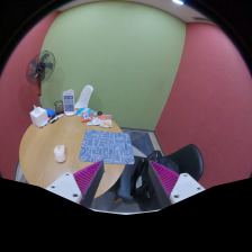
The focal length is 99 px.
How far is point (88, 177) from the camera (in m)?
0.101
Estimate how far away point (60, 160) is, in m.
0.384
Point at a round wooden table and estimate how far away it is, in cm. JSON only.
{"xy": [51, 137], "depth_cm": 48.8}
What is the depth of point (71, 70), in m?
1.130
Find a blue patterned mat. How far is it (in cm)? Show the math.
Location: (107, 144)
Endpoints: (82, 145), (132, 149)
Size in pixels = sqrt((132 - 82)^2 + (149 - 145)^2) = 50 px
Physical size: about 29.3 cm
Distance = focal length * physical size / size in pixels = 99 * 29.3 / 50 = 58.0 cm
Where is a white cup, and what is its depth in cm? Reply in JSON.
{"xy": [60, 153], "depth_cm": 39.3}
